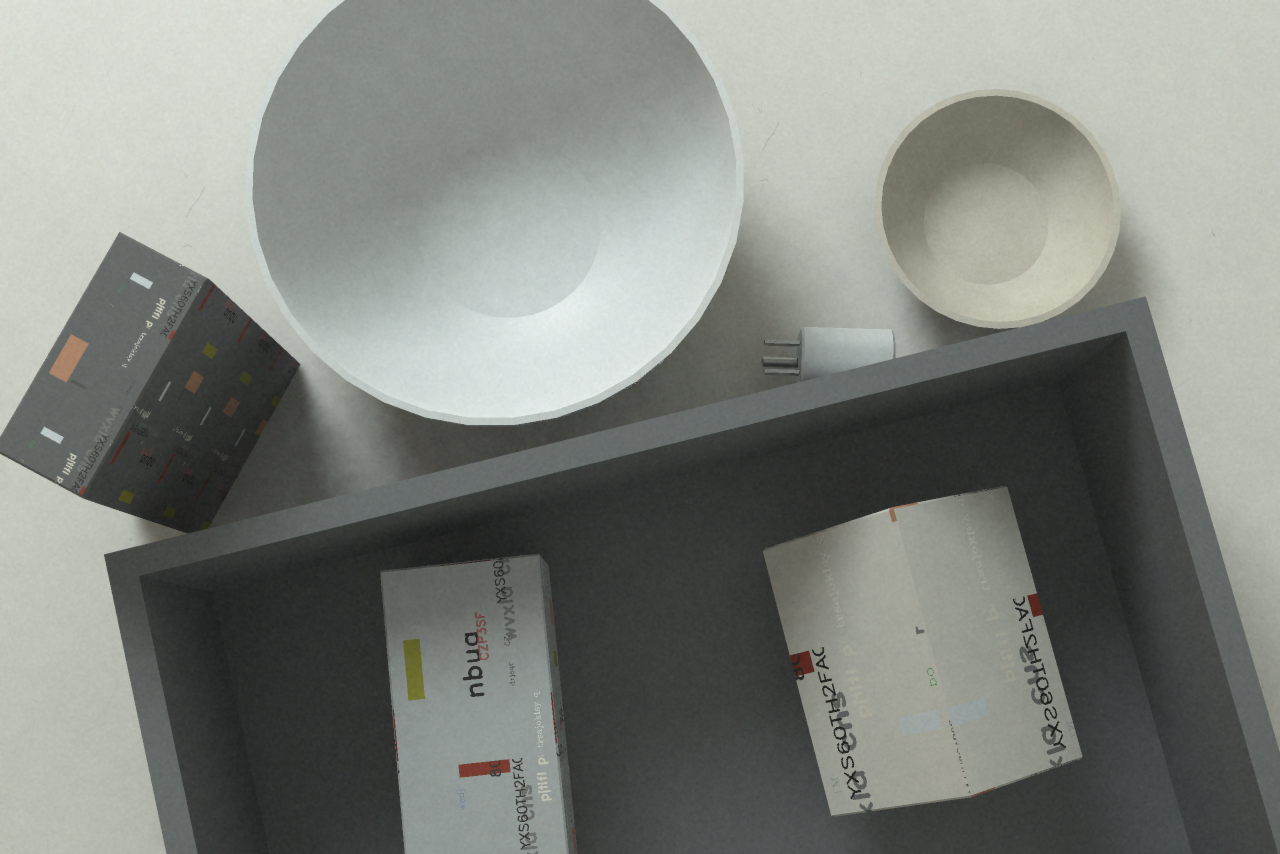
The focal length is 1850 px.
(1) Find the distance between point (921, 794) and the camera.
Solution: 0.704m
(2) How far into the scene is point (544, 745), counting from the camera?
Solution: 0.715m
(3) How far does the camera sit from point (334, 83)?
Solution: 0.783m
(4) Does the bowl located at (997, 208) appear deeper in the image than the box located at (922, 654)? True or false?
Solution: true
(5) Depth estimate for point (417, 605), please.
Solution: 0.723m
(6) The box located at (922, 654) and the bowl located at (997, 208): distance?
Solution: 0.226m
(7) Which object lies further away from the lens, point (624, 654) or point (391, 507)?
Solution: point (624, 654)
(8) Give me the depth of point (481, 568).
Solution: 0.725m
